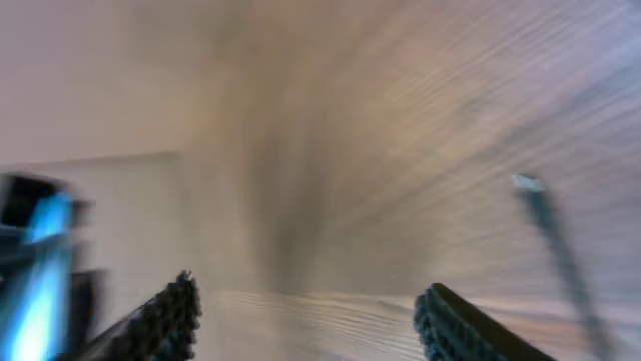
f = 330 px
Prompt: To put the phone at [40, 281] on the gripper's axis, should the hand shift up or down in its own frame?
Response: down

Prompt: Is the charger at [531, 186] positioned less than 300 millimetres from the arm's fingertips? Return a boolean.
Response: True

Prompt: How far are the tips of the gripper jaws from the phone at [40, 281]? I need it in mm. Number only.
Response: 160

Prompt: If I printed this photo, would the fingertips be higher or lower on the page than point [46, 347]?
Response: Higher

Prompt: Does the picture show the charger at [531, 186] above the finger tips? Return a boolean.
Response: True

